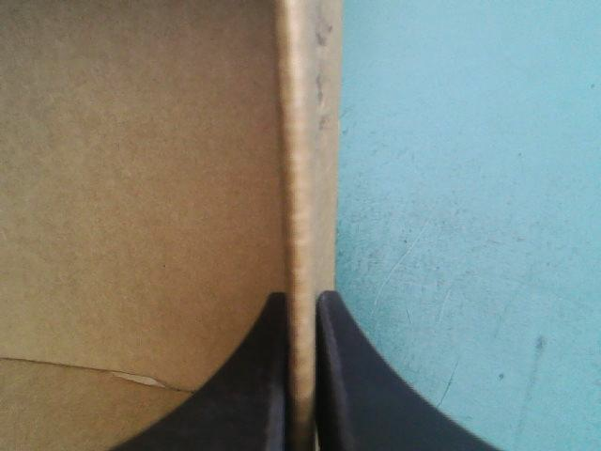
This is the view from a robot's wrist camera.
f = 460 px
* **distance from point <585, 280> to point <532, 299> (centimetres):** 4.2
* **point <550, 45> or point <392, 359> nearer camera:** point <392, 359>
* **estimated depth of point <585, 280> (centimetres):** 35.1
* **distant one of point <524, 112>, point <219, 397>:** point <524, 112>
